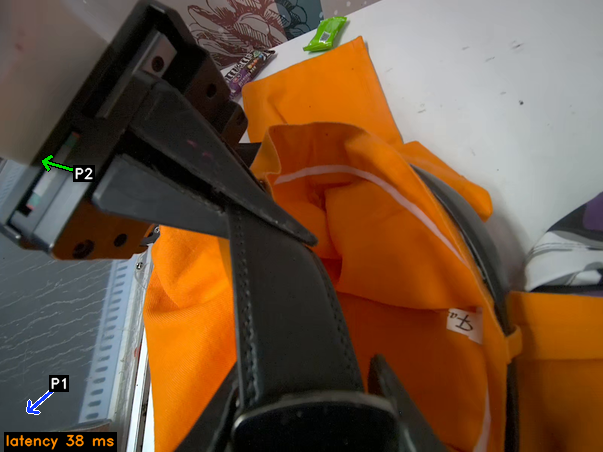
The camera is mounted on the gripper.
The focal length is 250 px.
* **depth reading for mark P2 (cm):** 9.5
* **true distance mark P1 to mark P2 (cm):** 40.8
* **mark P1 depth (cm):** 32.7
